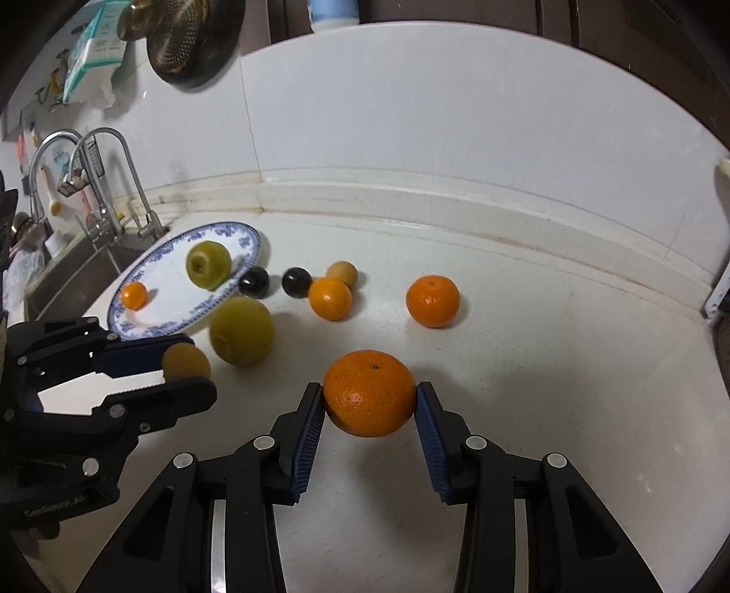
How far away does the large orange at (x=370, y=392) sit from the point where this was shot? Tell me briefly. Close to 10.3 centimeters.
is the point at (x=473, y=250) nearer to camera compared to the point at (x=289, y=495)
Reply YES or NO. NO
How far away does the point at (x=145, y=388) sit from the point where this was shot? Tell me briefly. About 8.5 centimeters from the camera.
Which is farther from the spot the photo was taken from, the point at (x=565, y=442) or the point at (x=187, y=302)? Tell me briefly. The more distant is the point at (x=187, y=302).
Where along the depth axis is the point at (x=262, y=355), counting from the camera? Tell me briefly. Approximately 18.6 centimeters.
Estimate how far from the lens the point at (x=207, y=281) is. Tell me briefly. 24.2 centimeters or so.
